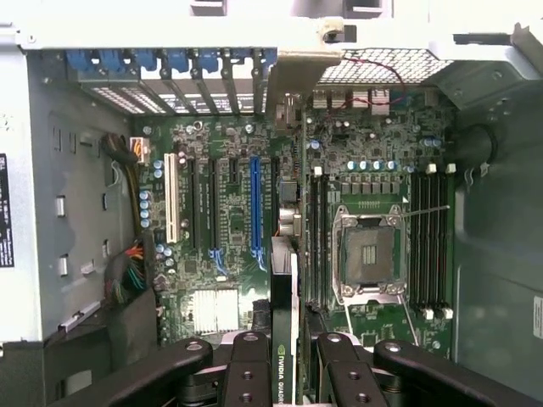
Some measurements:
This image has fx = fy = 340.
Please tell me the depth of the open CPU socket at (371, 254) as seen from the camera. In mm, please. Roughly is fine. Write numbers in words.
Three hundred forty-four millimetres
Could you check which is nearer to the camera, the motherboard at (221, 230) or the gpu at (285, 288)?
The gpu
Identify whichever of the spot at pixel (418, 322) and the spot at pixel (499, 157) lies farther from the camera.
The spot at pixel (418, 322)
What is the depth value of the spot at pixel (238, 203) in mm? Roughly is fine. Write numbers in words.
Three hundred thirty-six millimetres
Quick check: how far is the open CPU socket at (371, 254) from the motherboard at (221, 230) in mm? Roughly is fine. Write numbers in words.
One hundred fifty-five millimetres
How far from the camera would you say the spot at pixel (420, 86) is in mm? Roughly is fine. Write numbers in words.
Three hundred six millimetres
